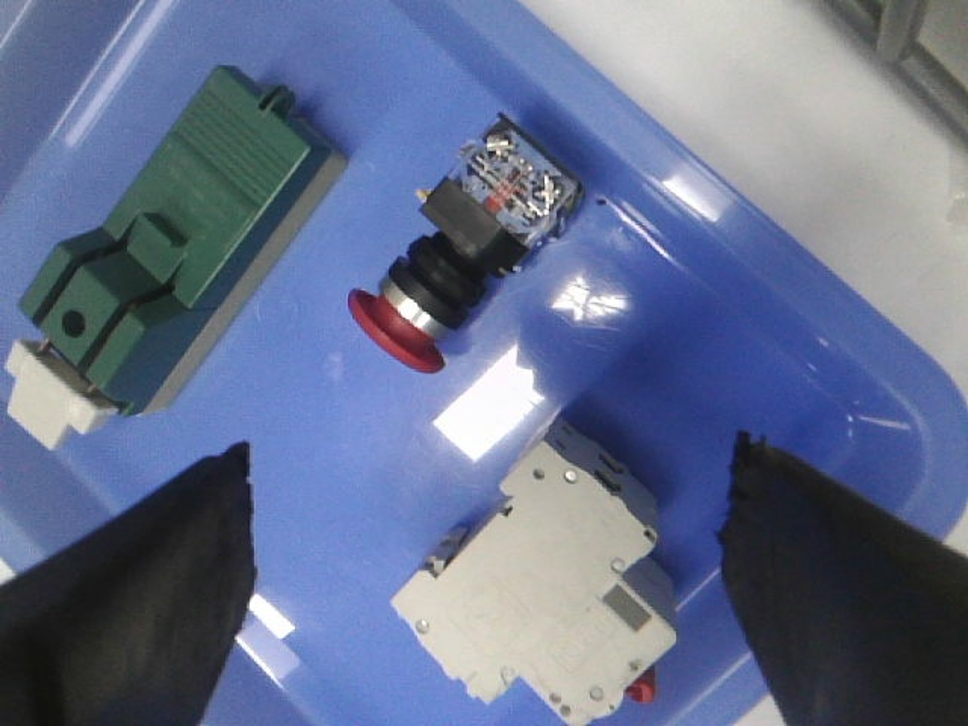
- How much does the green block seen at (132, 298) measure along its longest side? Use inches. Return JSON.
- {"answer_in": 4.2}
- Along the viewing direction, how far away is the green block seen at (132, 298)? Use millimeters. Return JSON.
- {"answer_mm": 237}
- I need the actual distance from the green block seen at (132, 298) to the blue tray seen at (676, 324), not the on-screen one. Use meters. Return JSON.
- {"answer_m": 0.174}
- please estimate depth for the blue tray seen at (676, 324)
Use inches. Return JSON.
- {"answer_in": 9.4}
